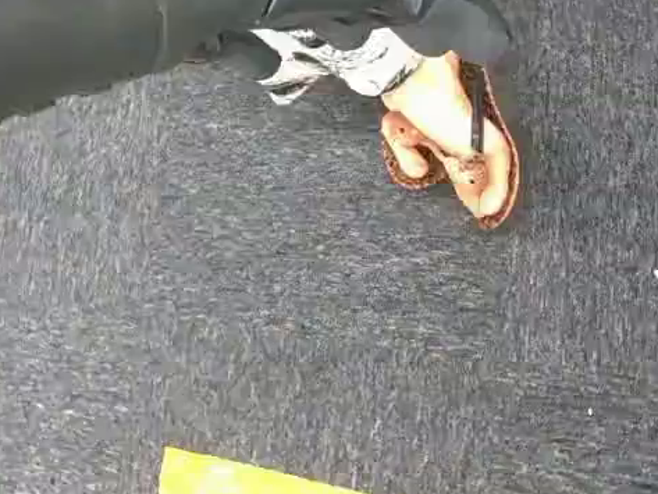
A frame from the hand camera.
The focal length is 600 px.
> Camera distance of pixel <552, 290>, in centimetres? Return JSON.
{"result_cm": 62.2}
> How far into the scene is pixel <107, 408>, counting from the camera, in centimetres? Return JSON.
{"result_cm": 86.4}
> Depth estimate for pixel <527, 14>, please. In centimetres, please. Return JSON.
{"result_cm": 66.7}
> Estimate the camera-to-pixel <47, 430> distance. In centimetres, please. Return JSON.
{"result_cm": 90.7}
